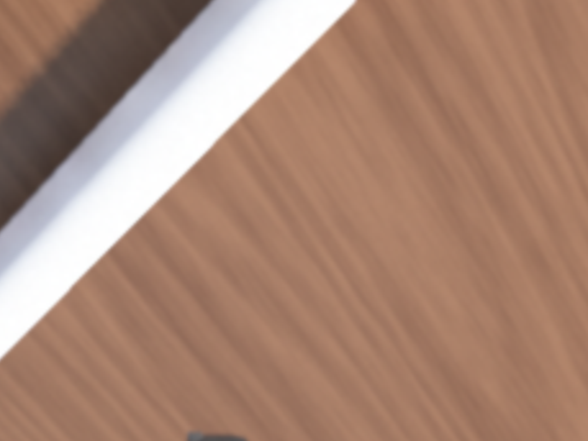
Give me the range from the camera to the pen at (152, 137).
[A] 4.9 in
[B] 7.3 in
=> [A]
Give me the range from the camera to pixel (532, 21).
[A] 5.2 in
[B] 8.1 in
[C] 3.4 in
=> [A]
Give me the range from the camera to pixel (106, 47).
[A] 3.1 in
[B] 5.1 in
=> [B]
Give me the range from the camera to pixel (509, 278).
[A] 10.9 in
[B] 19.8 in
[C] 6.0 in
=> [C]
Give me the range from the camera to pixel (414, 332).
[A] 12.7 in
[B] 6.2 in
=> [B]
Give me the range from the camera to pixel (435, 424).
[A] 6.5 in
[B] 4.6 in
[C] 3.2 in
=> [A]
